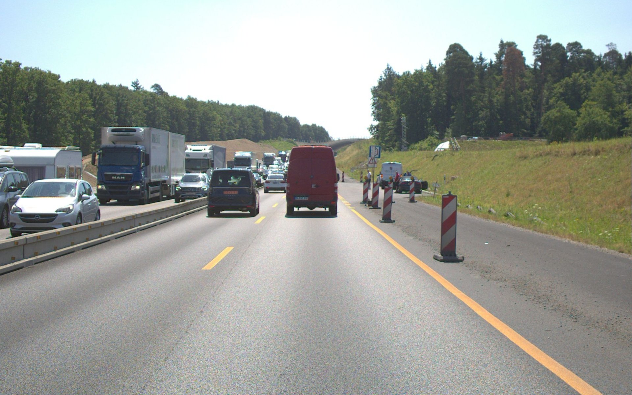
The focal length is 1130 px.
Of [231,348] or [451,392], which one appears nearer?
[451,392]

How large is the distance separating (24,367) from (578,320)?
614 centimetres

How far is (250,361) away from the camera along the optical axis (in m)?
9.43

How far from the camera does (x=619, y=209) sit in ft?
126

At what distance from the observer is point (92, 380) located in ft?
27.8

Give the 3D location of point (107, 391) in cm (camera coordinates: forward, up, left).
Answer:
(801, -140, 147)

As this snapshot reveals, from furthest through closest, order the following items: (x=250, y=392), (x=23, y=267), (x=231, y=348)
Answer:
(x=23, y=267)
(x=231, y=348)
(x=250, y=392)

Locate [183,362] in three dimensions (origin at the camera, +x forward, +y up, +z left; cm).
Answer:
(941, -140, 109)

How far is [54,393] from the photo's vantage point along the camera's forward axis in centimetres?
802

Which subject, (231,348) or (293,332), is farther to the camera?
(293,332)

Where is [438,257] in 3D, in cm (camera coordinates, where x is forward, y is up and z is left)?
(2195, -123, -243)

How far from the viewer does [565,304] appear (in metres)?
13.8

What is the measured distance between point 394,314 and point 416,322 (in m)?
0.67

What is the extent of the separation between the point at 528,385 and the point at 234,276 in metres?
9.26

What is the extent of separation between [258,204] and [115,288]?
83.4 feet

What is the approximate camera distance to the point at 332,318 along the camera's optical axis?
484 inches

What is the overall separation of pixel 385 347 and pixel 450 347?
23.8 inches

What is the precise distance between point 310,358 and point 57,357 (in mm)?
2155

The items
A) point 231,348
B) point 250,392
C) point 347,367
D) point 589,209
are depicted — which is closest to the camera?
point 250,392

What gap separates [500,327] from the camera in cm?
1157

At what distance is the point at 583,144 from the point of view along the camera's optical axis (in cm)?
5731

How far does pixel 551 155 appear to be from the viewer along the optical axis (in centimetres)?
6481

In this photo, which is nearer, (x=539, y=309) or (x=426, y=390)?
(x=426, y=390)
